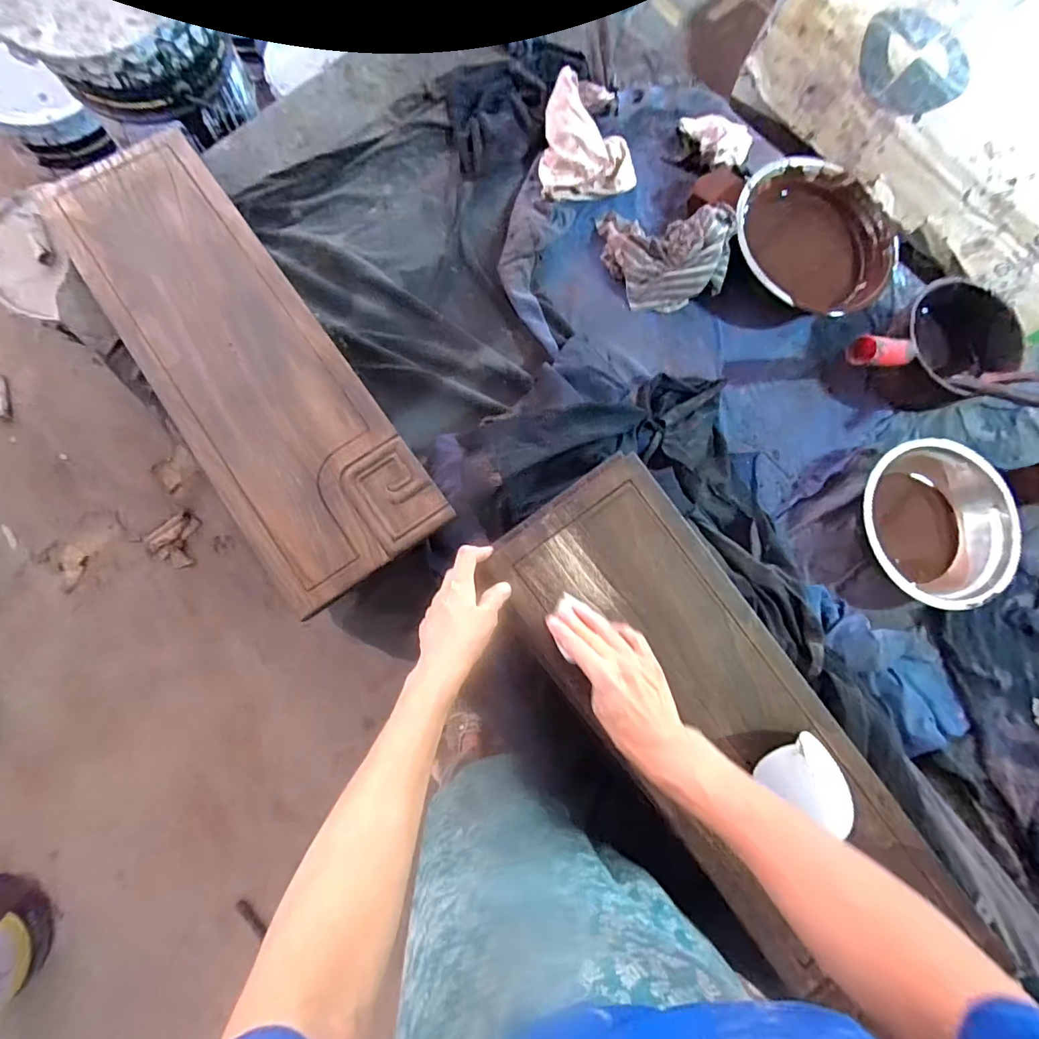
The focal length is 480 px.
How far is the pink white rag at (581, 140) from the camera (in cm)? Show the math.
Endpoints: (568, 66), (568, 201)
Actual size ≈ 20.6 cm
Size in pixels = 201 − 66 = 135 px
Distance = focal length × actual size / size in pixels = 480 × 20.6 / 135 = 73.2 cm
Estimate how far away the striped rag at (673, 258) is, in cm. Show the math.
Endpoints: (597, 233), (735, 233)
Actual size ≈ 20.5 cm
Size in pixels = 735 − 597 = 138 px
Distance = focal length × actual size / size in pixels = 480 × 20.5 / 138 = 71.3 cm
